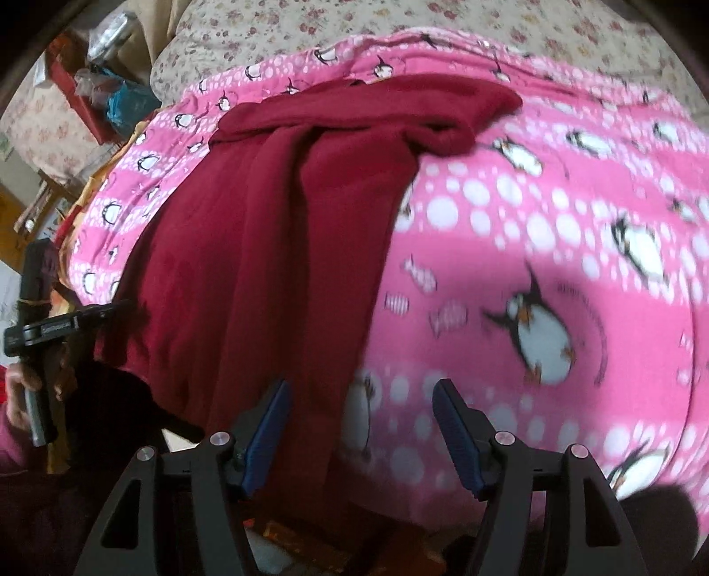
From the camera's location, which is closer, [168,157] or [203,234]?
[203,234]

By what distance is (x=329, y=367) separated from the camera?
13.4 cm

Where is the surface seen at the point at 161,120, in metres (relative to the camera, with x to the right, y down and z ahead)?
(-0.457, -0.455, 0.392)

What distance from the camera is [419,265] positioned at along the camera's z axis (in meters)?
0.139

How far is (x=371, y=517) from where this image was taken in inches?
4.46

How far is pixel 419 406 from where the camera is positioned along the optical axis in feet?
0.392

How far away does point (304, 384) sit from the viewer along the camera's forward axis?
0.134 metres

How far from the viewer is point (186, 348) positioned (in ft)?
0.541

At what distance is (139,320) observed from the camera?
0.692 ft

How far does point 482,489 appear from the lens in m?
0.058

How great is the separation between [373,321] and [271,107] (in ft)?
1.089

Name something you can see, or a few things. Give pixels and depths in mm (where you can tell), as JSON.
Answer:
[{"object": "floral sheet", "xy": [309, 26]}, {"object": "blanket", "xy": [553, 221], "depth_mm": 125}]

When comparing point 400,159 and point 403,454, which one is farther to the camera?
point 400,159

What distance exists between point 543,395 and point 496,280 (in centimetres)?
6.1

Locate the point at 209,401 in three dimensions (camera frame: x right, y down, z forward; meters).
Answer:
(-0.093, 0.055, 0.149)

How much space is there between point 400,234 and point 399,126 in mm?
87
